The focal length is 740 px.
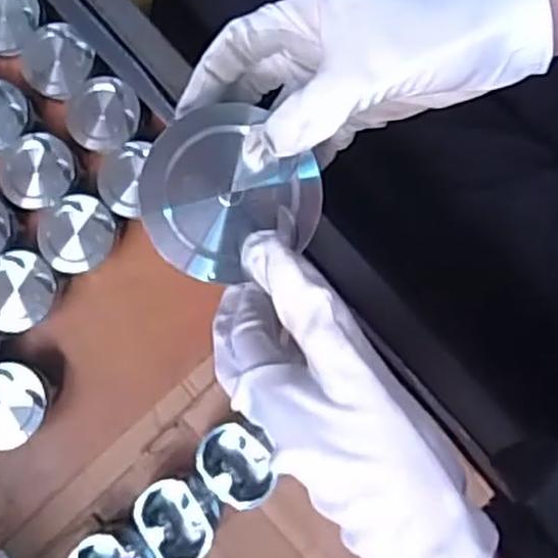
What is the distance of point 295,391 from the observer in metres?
0.30

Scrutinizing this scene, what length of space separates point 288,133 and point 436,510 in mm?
150

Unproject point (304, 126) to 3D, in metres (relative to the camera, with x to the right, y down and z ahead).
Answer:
(0.010, -0.063, 0.295)

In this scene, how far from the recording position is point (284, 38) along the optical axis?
31.0 cm

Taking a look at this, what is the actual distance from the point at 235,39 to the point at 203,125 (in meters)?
0.04

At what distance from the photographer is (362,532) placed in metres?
0.29

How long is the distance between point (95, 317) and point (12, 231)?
119 millimetres

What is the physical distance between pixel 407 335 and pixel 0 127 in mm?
521

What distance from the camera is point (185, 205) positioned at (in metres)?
0.31

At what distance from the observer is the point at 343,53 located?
287 mm

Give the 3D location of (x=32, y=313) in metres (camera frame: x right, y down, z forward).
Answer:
(-0.240, 0.028, 0.745)

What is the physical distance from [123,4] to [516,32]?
23.6cm

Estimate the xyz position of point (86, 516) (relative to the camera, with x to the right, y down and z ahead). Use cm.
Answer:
(-18.7, 22.5, 77.3)

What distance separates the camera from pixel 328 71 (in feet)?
0.95

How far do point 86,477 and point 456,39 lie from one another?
627 millimetres

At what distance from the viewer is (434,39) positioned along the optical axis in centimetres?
28.1

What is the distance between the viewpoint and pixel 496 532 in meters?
0.28

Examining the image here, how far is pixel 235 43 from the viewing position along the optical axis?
31.9 centimetres
